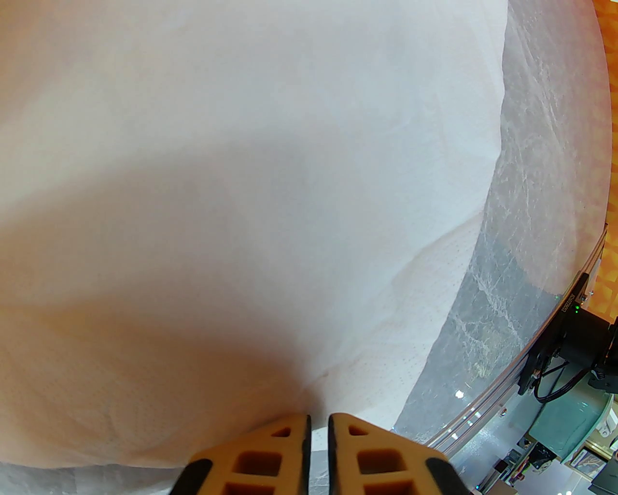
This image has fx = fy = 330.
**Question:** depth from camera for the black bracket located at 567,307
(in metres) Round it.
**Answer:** Roughly 0.26 m.

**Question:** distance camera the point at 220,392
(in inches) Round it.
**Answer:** Its depth is about 3 in.

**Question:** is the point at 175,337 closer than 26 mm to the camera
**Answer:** no

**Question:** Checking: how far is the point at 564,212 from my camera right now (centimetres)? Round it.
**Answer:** That's 18 cm.

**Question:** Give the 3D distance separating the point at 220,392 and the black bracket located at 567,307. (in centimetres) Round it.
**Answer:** Close to 35 cm.

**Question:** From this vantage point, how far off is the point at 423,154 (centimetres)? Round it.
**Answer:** Estimated at 8 cm.

